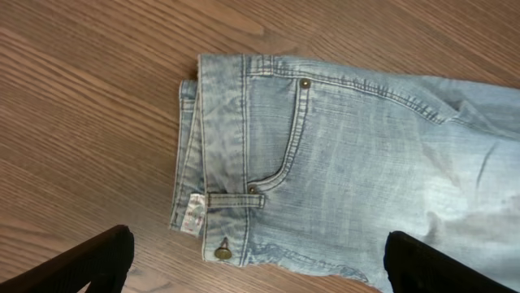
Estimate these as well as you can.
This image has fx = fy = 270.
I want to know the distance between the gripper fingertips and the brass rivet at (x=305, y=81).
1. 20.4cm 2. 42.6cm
1. 20.4cm
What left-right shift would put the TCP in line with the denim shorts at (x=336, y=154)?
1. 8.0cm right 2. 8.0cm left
1. 8.0cm right
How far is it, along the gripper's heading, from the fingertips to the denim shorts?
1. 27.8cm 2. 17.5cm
2. 17.5cm
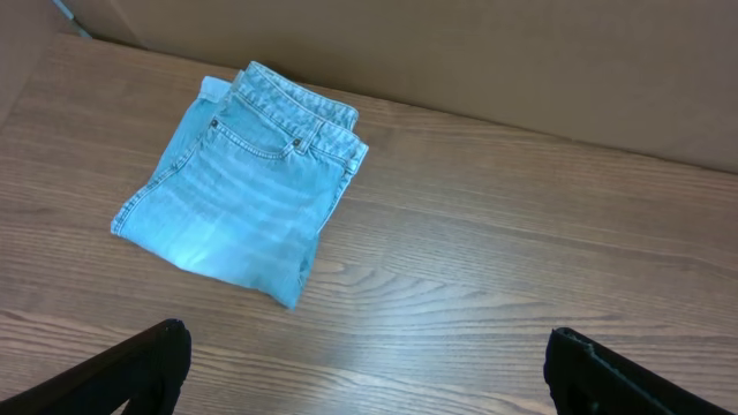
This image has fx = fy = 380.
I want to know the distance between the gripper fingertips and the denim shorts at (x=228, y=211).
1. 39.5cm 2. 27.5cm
1. 39.5cm
